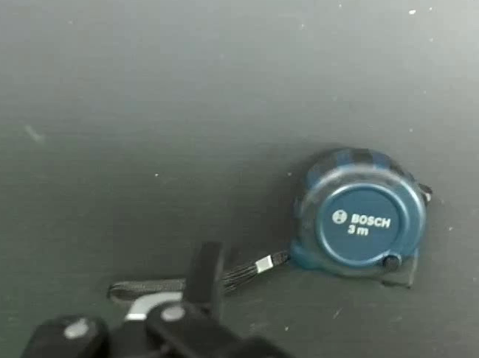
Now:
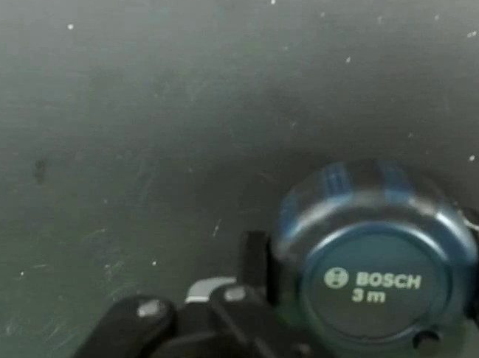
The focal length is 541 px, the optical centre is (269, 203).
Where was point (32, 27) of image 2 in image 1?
[267, 169]
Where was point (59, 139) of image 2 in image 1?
[255, 237]
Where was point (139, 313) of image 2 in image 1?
on the gripper
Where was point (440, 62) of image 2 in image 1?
out of view
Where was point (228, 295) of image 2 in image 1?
on the gripper
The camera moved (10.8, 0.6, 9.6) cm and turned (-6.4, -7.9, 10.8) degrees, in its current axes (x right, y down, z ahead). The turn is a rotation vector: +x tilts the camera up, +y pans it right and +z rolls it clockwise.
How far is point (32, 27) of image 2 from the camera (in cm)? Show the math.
Same point in image 1: (267, 169)
Lens distortion: small
With the camera's turn undone = (267, 169) rotated by (6.4, 7.9, -10.8) degrees = (330, 101)
Parallax in x = 330 − 32 = 298 px
Pixels from centre = 330 − 269 = 61 px
Depth = (focal length × move right − pixels from centre × move ahead) ÷ parallax = (541 × 10.8 − 61 × 9.6) ÷ 298 = (5842.8 − 585.6) ÷ 298 = 5257.2 ÷ 298 = 17.6 cm
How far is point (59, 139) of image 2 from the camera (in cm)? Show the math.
Same point in image 1: (255, 237)
Lens distortion: small
With the camera's turn undone = (255, 237) rotated by (6.4, 7.9, -10.8) degrees = (330, 172)
Parallax in x = 330 − 59 = 271 px
Pixels from centre = 330 − 269 = 61 px
Depth = (focal length × move right − pixels from centre × move ahead) ÷ parallax = (541 × 10.8 − 61 × 9.6) ÷ 271 = (5842.8 − 585.6) ÷ 271 = 5257.2 ÷ 271 = 19.4 cm
